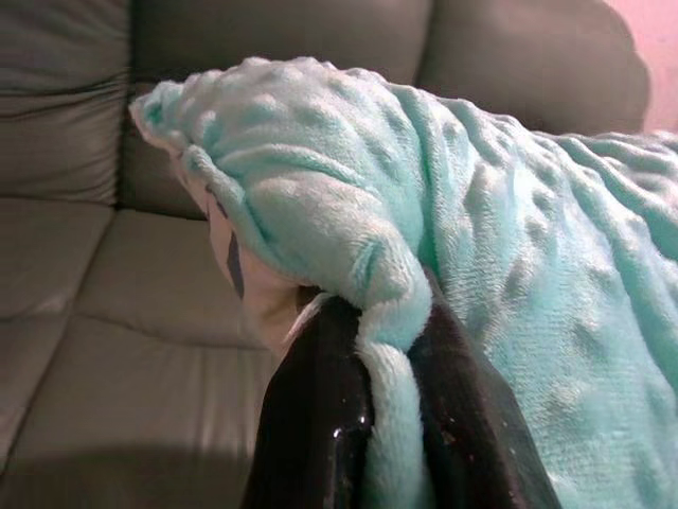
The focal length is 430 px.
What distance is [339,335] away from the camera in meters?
0.065

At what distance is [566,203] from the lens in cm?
13.9

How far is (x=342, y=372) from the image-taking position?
6.0 cm

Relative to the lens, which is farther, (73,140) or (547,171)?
(73,140)

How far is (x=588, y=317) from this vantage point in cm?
10.9

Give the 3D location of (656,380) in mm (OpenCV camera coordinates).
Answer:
(77, 32, 106)

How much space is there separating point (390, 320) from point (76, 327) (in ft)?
1.964

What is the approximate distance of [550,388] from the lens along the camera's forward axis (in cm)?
9.5

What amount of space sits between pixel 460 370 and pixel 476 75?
3.198 ft

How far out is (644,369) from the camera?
0.352ft

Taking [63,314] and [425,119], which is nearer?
[425,119]

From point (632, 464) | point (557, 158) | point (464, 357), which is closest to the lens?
point (464, 357)

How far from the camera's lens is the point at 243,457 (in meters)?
0.472

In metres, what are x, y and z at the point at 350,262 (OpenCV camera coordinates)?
(0.001, 0.002, 0.071)

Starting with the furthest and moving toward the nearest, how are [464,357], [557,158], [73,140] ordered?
[73,140], [557,158], [464,357]

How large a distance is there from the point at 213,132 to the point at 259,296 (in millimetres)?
54

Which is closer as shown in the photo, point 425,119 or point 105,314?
point 425,119

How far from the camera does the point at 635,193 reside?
155mm

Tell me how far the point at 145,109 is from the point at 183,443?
1.322 feet

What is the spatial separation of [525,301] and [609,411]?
3.0 centimetres

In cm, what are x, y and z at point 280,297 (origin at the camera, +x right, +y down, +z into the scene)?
(-1.4, 1.0, 9.7)

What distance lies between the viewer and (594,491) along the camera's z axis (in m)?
0.087

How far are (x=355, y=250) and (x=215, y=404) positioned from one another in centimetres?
49.7
